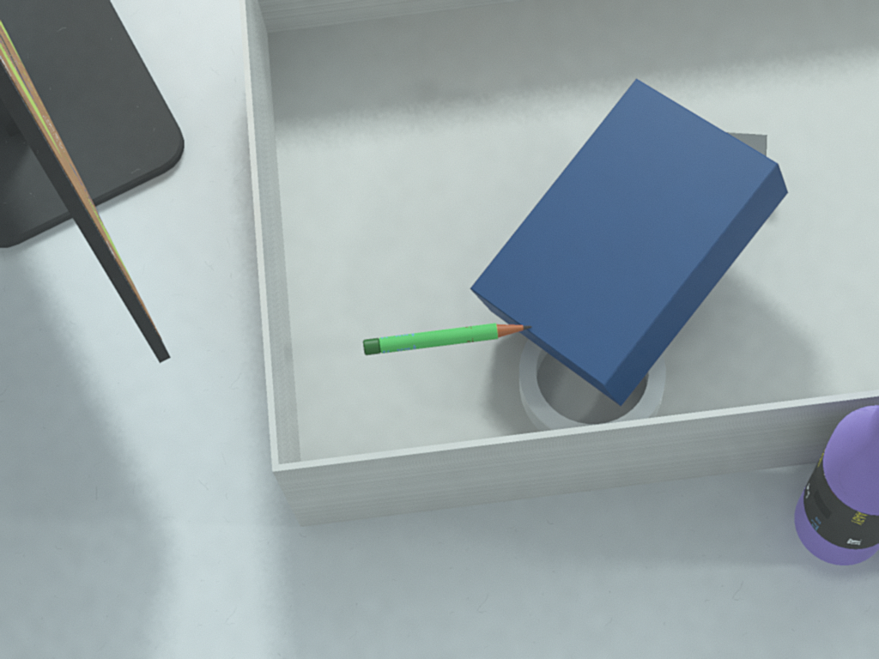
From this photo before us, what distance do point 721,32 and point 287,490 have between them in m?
0.494

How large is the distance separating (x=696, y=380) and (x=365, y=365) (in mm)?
230

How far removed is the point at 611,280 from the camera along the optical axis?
1.002 metres

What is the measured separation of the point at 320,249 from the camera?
1.124 m

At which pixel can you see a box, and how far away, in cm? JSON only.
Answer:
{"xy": [631, 239], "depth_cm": 100.6}

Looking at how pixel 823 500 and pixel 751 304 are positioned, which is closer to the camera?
pixel 823 500

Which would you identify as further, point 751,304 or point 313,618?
point 751,304

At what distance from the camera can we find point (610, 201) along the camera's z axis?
1.020 meters

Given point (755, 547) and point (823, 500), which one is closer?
point (823, 500)

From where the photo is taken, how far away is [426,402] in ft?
3.517

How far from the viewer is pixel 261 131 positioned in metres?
1.072

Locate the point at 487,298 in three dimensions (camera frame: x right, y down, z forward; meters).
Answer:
(0.032, -0.021, 1.028)

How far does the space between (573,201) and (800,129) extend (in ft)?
0.711

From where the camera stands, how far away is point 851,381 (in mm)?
1060

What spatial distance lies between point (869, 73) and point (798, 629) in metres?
0.424

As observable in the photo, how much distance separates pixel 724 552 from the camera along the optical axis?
1.021 meters

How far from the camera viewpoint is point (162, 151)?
45.52 inches

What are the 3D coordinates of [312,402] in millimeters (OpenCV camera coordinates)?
(-88, 51, 1077)
